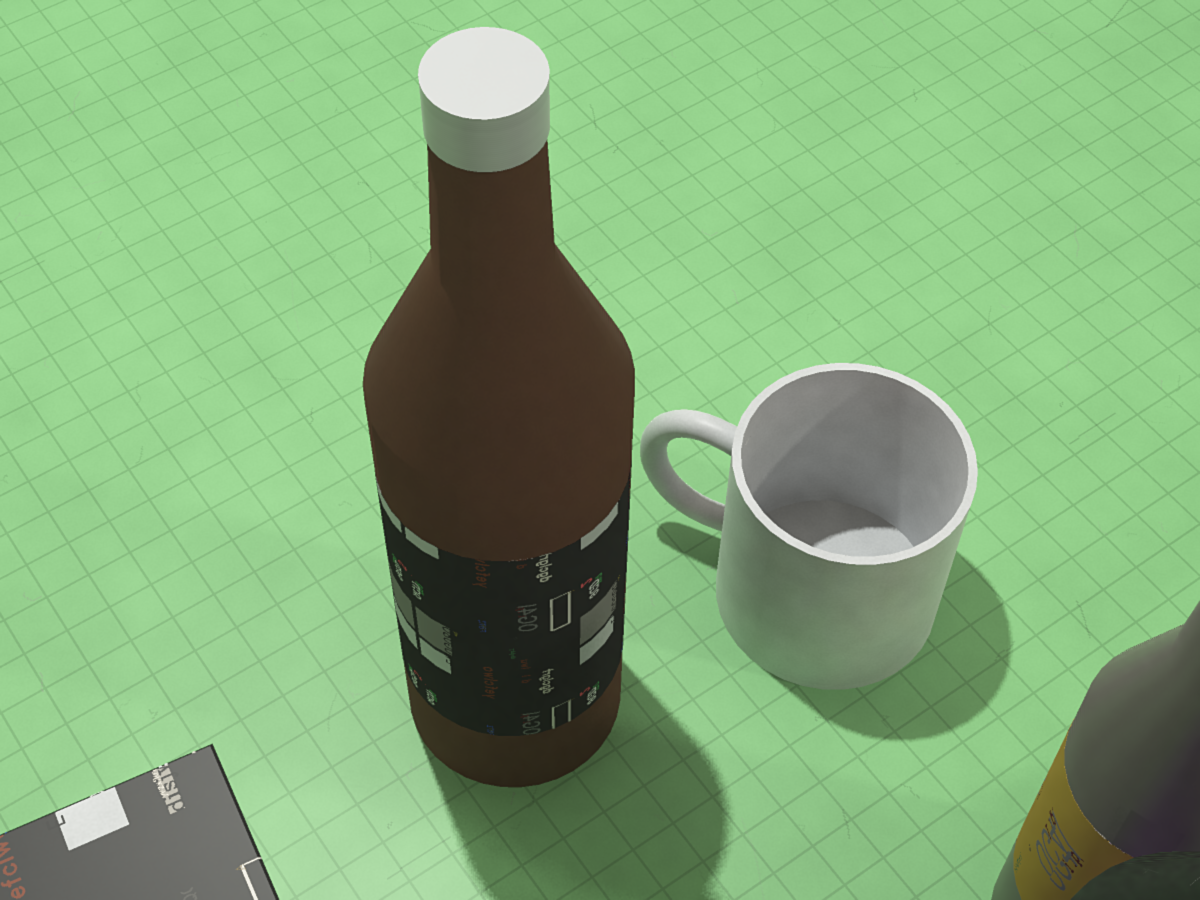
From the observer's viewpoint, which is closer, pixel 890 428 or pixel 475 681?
pixel 475 681

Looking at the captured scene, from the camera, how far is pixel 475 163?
432 millimetres

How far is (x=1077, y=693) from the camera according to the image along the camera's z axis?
678 millimetres

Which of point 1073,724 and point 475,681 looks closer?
point 1073,724

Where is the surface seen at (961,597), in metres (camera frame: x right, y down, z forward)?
(0.135, 0.055, 0.700)

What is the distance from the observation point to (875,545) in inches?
27.88

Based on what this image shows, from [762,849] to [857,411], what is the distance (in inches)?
6.20

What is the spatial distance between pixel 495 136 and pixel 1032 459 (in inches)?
14.73

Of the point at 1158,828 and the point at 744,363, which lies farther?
the point at 744,363

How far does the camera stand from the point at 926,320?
2.547 feet

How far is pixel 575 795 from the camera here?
2.141 feet

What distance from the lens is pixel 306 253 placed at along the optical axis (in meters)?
0.793

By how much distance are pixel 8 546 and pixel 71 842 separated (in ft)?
1.025

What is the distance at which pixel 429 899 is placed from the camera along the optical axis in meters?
0.630

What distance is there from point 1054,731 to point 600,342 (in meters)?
0.266

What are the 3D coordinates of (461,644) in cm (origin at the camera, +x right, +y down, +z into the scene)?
(-4.2, 6.0, 57.5)

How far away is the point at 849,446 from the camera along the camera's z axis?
0.689m
